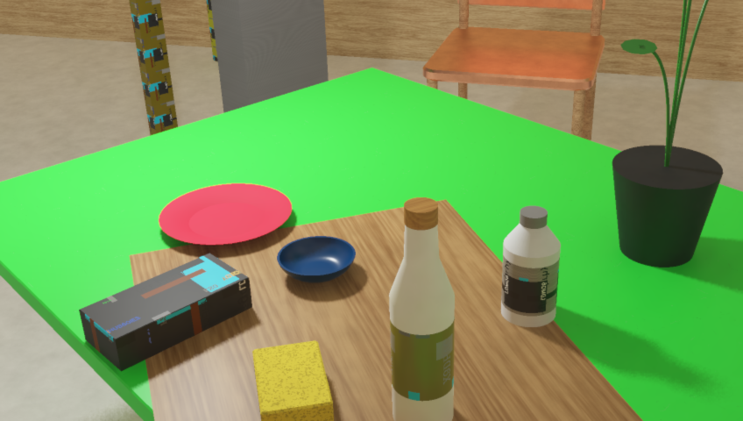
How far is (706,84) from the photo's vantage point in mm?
3487

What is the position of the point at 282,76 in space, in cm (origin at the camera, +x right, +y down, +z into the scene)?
(-25.1, -37.8, 254.0)

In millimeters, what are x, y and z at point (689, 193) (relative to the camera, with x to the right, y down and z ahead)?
(371, -20, 1050)

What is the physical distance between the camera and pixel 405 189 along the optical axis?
1337 millimetres

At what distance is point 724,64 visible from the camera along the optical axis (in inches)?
137.47

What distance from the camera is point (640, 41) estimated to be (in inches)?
40.55

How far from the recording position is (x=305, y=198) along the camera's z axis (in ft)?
4.337

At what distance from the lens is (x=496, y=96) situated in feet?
11.332

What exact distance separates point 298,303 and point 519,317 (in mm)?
261

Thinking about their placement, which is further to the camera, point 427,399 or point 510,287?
point 510,287

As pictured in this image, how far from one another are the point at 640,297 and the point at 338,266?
0.369 meters

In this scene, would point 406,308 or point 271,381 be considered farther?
point 271,381

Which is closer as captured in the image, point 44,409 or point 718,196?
point 718,196

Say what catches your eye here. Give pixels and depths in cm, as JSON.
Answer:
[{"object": "bottle", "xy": [530, 270], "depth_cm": 97.9}, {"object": "box", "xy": [165, 310], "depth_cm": 99.1}]

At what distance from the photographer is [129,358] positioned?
3.169ft

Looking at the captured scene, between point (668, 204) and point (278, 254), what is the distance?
0.475m

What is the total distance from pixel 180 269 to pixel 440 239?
347 millimetres

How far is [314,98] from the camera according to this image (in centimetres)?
169.8
